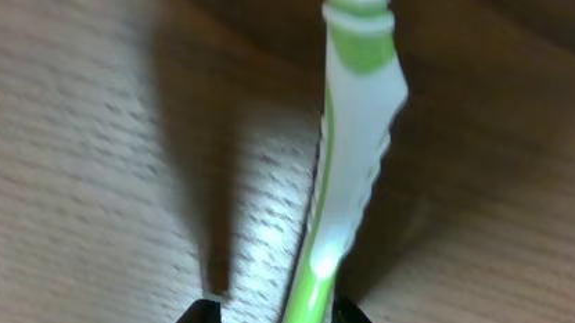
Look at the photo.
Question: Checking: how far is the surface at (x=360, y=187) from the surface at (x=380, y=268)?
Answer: Around 2.2 cm, point to point.

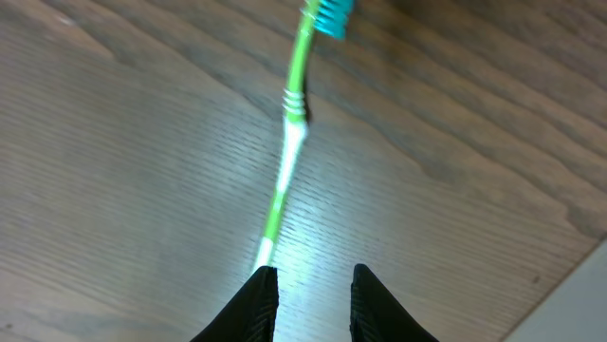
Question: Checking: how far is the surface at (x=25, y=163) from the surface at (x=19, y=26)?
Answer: Around 7.8 cm, point to point.

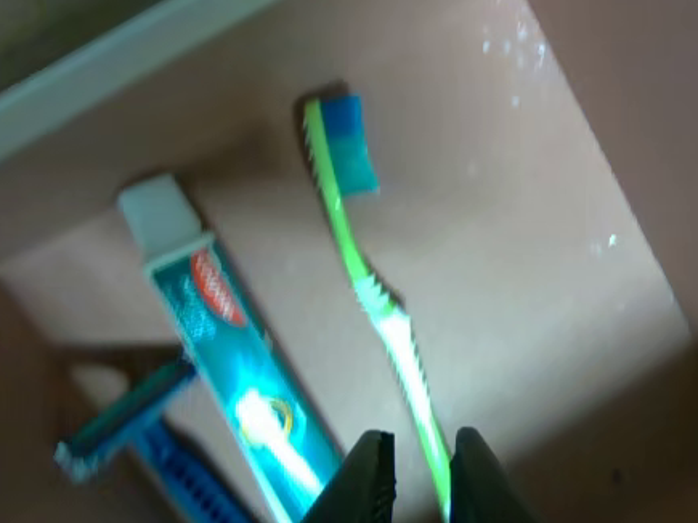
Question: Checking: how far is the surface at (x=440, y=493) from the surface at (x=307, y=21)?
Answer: Around 15.6 cm, point to point.

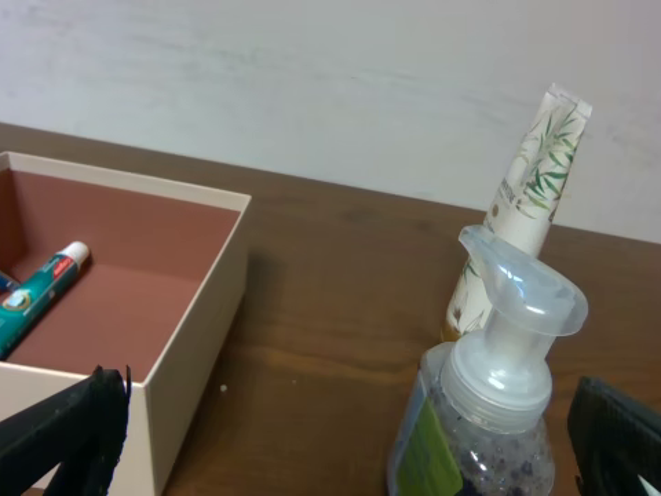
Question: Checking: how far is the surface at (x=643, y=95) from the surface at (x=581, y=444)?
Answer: Around 59.0 cm, point to point.

